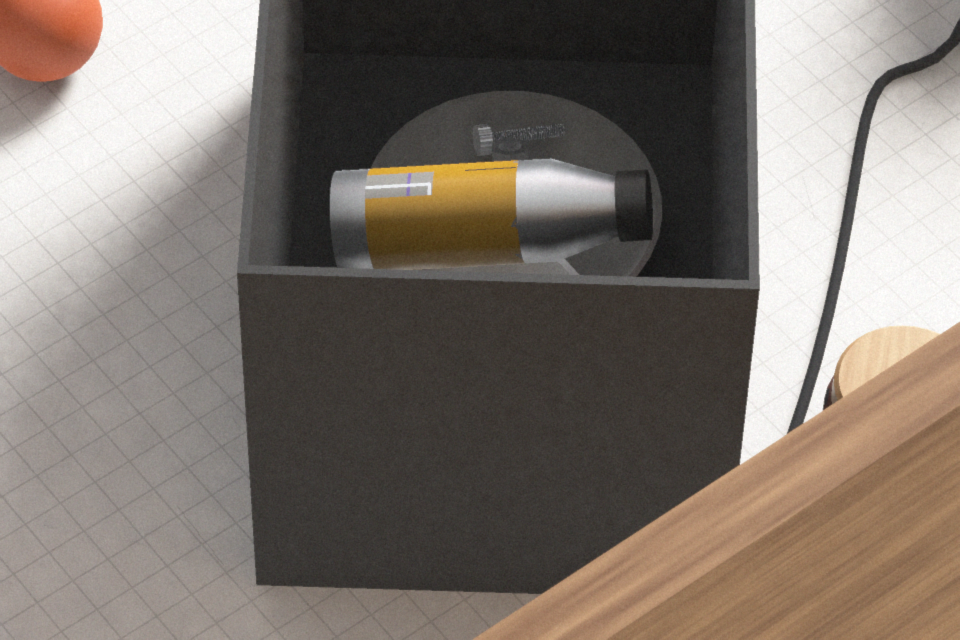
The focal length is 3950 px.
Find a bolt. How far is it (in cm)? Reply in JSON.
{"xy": [488, 136], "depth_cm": 178.9}
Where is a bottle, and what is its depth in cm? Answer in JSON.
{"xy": [483, 213], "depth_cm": 166.0}
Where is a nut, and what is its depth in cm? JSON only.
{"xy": [509, 150], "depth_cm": 179.2}
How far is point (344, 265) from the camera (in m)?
1.679
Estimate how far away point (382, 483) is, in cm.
162.4
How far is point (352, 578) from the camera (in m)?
1.682
